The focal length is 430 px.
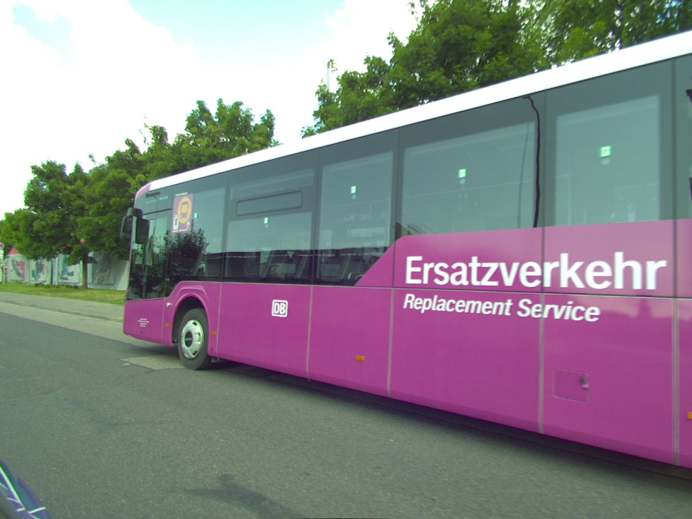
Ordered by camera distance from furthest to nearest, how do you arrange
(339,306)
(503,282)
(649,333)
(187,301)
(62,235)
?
1. (62,235)
2. (187,301)
3. (339,306)
4. (503,282)
5. (649,333)

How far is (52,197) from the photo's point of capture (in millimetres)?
27616

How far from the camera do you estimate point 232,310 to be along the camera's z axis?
606 cm

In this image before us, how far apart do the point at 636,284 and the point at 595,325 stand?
387mm

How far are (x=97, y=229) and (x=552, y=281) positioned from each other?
80.9 ft

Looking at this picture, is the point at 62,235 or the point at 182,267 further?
the point at 62,235

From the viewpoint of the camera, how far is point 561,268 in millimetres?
3386

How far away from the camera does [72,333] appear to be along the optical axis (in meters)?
11.0

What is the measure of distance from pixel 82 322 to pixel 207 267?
937 centimetres

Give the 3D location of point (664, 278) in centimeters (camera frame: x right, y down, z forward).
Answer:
(217, 13, 295)

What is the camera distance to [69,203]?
27.8m

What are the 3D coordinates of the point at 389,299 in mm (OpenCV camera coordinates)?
(443, 399, 4386)

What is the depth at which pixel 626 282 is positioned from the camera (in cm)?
308

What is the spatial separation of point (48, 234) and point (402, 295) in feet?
99.4

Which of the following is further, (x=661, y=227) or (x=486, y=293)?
(x=486, y=293)

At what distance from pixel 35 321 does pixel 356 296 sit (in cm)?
1363

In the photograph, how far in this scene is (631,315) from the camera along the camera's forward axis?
3.06 metres

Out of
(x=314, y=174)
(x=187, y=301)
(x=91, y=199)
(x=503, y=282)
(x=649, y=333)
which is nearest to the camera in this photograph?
(x=649, y=333)

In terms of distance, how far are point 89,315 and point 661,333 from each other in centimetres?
1756

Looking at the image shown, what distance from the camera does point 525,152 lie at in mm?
5446

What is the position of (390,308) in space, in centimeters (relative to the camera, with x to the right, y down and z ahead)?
(45, 47, 433)

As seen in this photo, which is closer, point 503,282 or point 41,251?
point 503,282

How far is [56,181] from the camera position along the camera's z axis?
1134 inches
